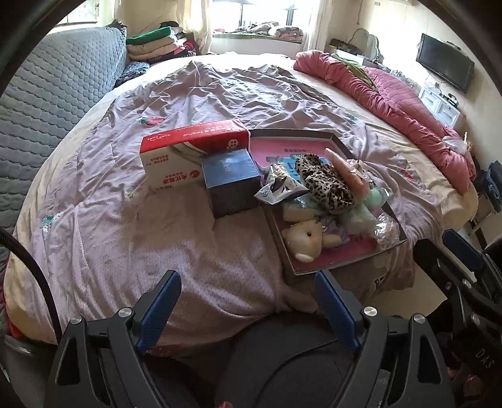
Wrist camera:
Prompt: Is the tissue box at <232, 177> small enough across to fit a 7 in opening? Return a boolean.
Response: true

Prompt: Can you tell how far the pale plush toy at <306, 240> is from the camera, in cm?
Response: Looks like 22.6 cm.

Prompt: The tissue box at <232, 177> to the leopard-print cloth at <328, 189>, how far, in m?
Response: About 0.127 m, straight-line.

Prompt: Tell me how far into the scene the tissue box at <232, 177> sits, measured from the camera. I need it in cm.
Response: About 25.4 cm.

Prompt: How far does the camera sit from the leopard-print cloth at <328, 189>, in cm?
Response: 23.0 cm or so.

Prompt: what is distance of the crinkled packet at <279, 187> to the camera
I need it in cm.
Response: It's roughly 25.8 cm from the lens.

